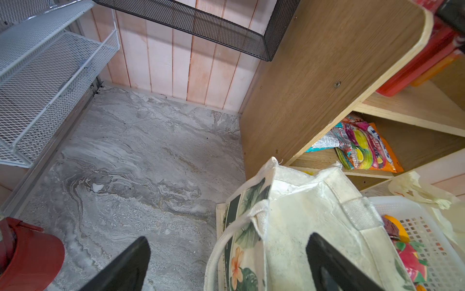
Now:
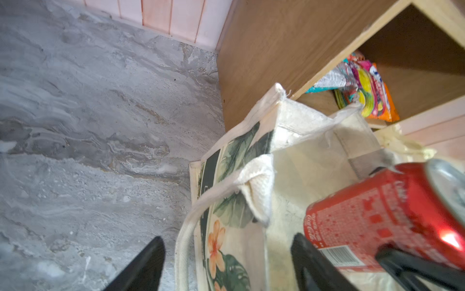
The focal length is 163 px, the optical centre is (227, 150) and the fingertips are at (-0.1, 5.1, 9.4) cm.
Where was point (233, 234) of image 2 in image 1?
[248, 252]
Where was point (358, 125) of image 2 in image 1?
[341, 179]
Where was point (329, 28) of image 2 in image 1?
[311, 117]
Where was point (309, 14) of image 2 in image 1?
[299, 106]
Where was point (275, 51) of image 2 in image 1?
[280, 124]
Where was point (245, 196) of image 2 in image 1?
[254, 223]
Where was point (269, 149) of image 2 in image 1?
[268, 196]
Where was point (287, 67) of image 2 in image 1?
[288, 136]
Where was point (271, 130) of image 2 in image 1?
[269, 184]
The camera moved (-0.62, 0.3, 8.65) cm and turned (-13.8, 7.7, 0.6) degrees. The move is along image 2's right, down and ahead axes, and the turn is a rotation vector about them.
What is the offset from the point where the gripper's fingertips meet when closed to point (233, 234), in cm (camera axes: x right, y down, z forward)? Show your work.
Same point in image 1: (248, 252)
Lens distortion: small, but non-square pixels can throw off triangulation
Depth ≈ 11.5 cm
Right of the camera ≈ 0.4 cm
Down from the camera ≈ 5.5 cm
Offset = (right, down, depth) - fingertips = (0.4, 5.5, 11.5) - (-0.1, 5.1, 9.4) = (0.5, 0.4, 2.1) cm
Between the fingers? no
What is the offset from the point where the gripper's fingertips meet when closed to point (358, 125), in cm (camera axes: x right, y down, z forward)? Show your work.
Same point in image 1: (341, 179)
Lens distortion: small
Without the rotation = (341, 179) rotated by (13.8, -7.7, -0.6) degrees = (310, 138)
Shift in x = 310 - 358 = -48 px
Pixels from centre = 310 - 227 = 83 px
Depth = (focal length * move right - pixels from centre * move ahead) / shift = (163 * (-0.62) - 83 * 8.65) / (-48) = (-101.06 - 717.95) / (-48) = -819.01 / (-48) = 17.1 cm
Right of the camera ≈ 13.7 cm
Down from the camera ≈ -2.4 cm
Offset = (right, down, depth) - fingertips = (13.7, -2.4, 17.1) - (-0.1, 5.1, 9.4) = (13.8, -7.5, 7.7) cm
Between the fingers? no
